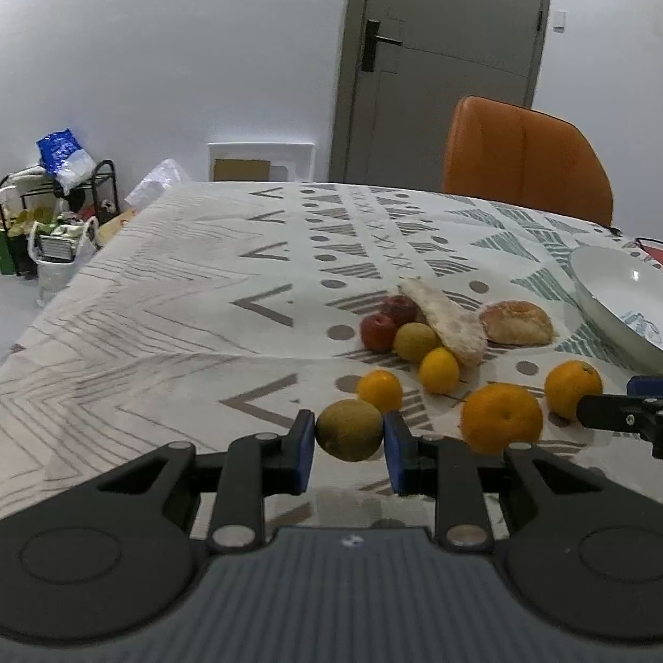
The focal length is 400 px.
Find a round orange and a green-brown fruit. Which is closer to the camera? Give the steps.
Round orange: at (501, 413), depth ≈ 18.0 cm
Green-brown fruit: at (347, 425), depth ≈ 13.8 cm
Depths: 13.8 < 18.0
Closer to the camera: green-brown fruit
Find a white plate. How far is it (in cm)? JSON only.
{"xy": [641, 307], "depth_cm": 34.6}
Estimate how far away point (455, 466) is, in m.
0.087
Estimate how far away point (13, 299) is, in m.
1.367
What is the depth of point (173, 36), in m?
1.200
